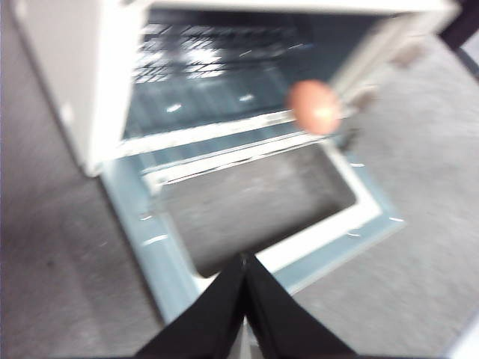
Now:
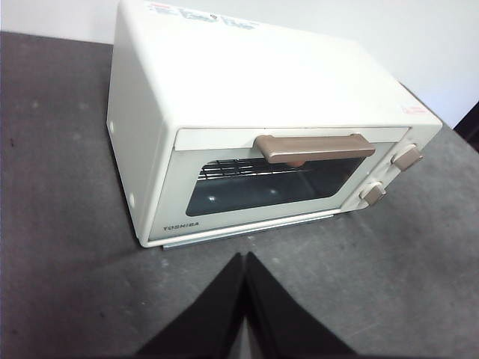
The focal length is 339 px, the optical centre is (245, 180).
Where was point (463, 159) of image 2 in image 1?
[443, 58]
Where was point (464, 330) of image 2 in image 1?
[446, 238]
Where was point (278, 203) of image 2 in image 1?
[261, 113]
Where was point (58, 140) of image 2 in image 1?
out of view
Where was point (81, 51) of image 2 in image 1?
out of view
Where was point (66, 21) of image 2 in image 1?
out of view
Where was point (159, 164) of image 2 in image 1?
[97, 55]
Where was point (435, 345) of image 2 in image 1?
[420, 255]
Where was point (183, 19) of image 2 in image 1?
out of view
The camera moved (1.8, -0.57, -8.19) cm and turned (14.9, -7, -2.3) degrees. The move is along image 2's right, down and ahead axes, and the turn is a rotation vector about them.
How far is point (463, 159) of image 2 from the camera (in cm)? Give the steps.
In image 1: (443, 58)
Lens distortion: small
Corrected for the turn = (443, 58) rotated by (-14.9, 7, 2.3) degrees = (493, 154)
Shift in x = 493 - 463 = 30 px
Pixels from centre = 493 - 245 = 248 px
Depth = (focal length · move right - pixels from centre · move ahead) / shift = (339 · 1.8 - 248 · (-8.19)) / 30 = (610.2 - (-2031.12)) / 30 = 2641.32 / 30 = 88.0 cm
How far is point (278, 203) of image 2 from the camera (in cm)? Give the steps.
In image 1: (261, 113)
Lens distortion: small
Corrected for the turn = (261, 113) rotated by (-14.9, 7, 2.3) degrees = (303, 203)
Shift in x = 303 - 278 = 25 px
Pixels from centre = 303 - 245 = 58 px
Depth = (focal length · move right - pixels from centre · move ahead) / shift = (339 · 1.8 - 58 · (-8.19)) / 25 = (610.2 - (-475.02)) / 25 = 1085.22 / 25 = 43.4 cm
